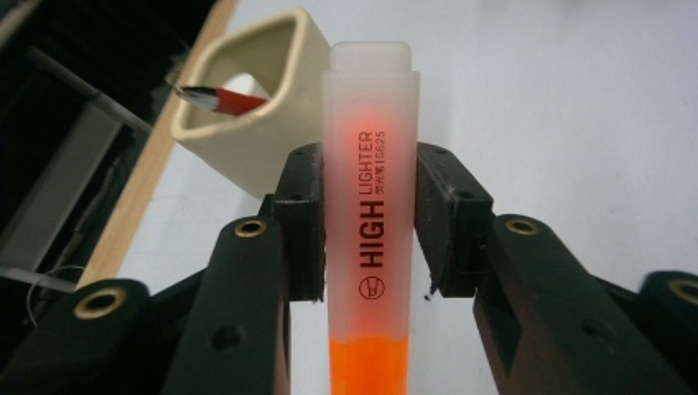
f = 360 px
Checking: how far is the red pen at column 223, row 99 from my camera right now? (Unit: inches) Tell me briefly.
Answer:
6.3 inches, roughly.
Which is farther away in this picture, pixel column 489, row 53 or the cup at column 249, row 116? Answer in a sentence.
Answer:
It would be pixel column 489, row 53.
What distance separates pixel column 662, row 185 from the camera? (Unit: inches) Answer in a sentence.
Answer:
The depth is 6.9 inches.
